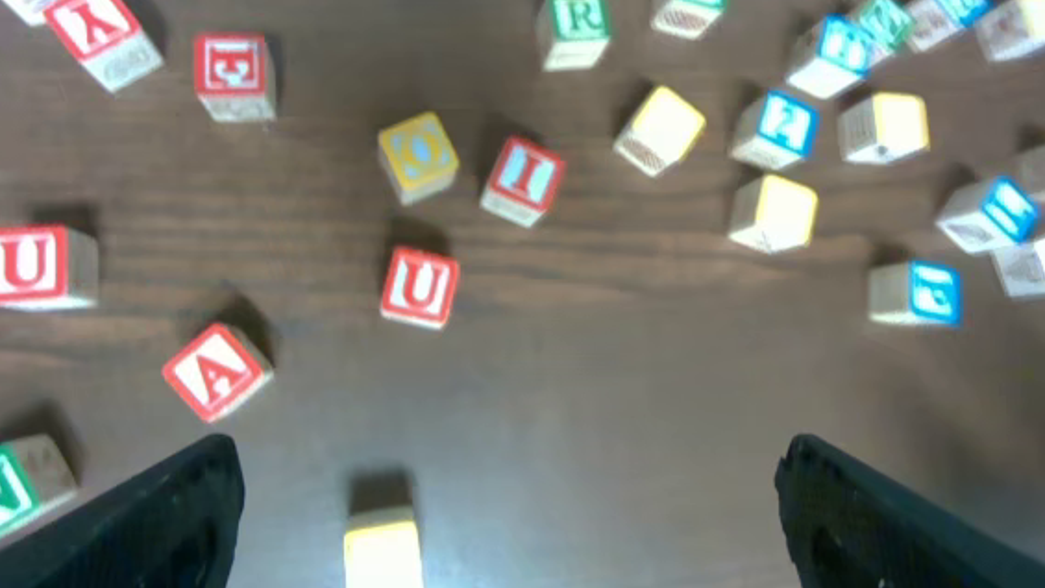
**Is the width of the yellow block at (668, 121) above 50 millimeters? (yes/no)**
No

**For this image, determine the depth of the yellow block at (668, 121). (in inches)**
12.2 inches

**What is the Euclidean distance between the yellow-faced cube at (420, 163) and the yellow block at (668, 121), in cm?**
12.9 centimeters

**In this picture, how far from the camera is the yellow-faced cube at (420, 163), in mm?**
280 millimeters

